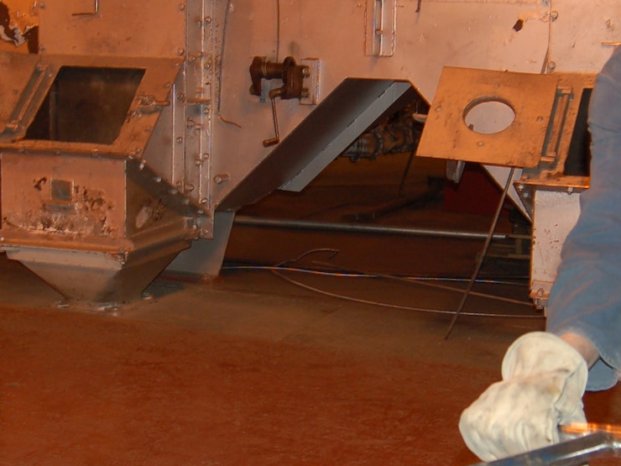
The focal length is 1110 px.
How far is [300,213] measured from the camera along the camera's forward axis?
25.9 feet

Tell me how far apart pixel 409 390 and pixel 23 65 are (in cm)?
242

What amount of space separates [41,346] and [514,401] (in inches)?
116

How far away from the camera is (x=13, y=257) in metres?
4.66

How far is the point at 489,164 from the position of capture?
14.2ft

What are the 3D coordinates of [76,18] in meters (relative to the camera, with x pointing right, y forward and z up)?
(-1.05, 4.98, 0.97)

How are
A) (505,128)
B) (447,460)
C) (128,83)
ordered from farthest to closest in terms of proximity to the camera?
(128,83) → (505,128) → (447,460)

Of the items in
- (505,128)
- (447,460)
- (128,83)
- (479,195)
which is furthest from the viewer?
(479,195)

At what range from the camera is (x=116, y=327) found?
4.47 m

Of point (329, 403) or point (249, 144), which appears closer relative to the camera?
point (329, 403)

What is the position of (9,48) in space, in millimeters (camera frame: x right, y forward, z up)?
(-1462, 5362, 896)

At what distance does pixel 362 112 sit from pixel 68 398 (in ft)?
7.71

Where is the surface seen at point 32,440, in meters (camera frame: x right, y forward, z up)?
(-0.81, 3.22, -0.60)

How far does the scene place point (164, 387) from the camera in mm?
3735

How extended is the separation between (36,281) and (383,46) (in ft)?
6.46

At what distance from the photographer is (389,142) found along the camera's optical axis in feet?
27.9

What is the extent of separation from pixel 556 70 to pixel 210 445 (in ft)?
7.42

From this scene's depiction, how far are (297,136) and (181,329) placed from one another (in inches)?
44.7

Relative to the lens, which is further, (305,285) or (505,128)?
(305,285)

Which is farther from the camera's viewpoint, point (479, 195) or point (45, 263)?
point (479, 195)

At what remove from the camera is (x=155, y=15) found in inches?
190

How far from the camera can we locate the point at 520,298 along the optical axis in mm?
5220

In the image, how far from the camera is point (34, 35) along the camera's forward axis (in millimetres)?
5313
